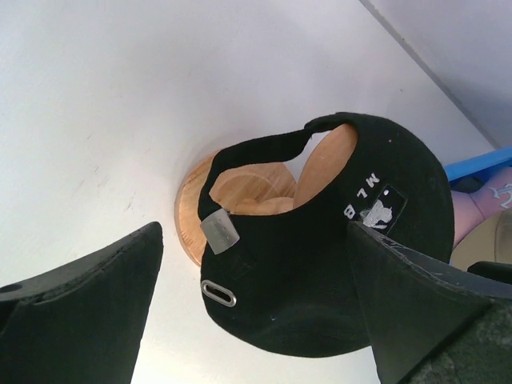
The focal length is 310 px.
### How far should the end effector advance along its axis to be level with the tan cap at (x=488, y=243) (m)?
0.118 metres

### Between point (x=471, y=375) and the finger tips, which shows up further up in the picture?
the finger tips

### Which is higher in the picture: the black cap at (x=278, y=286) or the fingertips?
the fingertips

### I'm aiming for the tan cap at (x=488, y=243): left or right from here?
right

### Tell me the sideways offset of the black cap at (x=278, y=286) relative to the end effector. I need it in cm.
1.2 centimetres to the right

